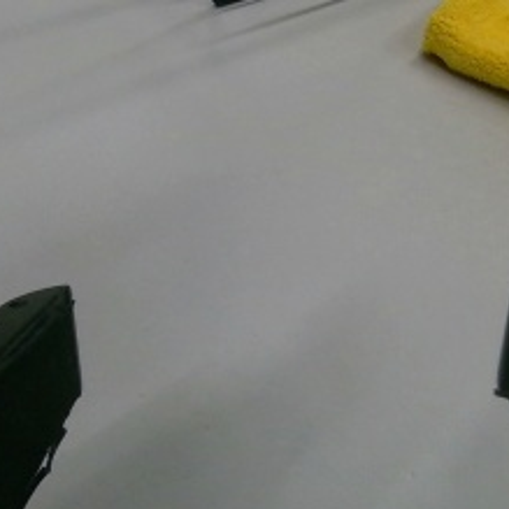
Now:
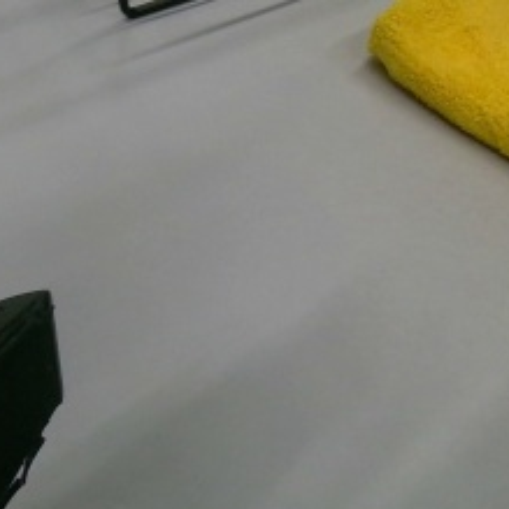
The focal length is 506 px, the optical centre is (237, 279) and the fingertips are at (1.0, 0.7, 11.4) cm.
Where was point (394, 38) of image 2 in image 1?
[450, 32]
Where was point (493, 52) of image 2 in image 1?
out of view
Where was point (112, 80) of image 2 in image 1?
[204, 59]
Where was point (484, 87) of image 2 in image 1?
out of view
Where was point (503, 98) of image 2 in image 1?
out of view
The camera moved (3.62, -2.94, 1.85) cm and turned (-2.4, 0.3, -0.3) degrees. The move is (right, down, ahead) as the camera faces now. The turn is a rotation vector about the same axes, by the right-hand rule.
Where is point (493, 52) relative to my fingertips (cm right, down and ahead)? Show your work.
Match in image 1: out of view, so can't triangulate
Depth ≈ 21.1 cm
Right of the camera ≈ 10.8 cm
Down from the camera ≈ -9.6 cm
Offset = (right, down, depth) - fingertips = (10.8, -9.6, 21.1) - (1.0, 0.7, 11.4) = (9.8, -10.3, 9.7) cm
Between the fingers? no
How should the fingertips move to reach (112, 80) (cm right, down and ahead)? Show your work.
Match in image 1: (204, 59)
Lens distortion: small
Corrected for the turn = (204, 59) rotated by (2.4, -0.3, 0.3) degrees = (202, 33)
Parallax in x = 202 - 112 = 90 px
Pixels from centre = 202 - 237 = -35 px
Depth = (focal length * move right - pixels from centre * move ahead) / parallax = (506 * 3.62 - (-35) * 1.85) / 90 = (1831.72 - (-64.75)) / 90 = 1896.47 / 90 = 21.1 cm
Right of the camera = (x - centre x) * depth / focal length = (112 - 237) * 21.1 / 506 = -5.2 cm
Down from the camera = (y - centre y) * depth / focal length = (80 - 279) * 21.1 / 506 = -8.3 cm
Offset = (right, down, depth) - fingertips = (-5.2, -8.3, 21.1) - (1.0, 0.7, 11.4) = (-6.2, -9.0, 9.7) cm
Between the fingers? no
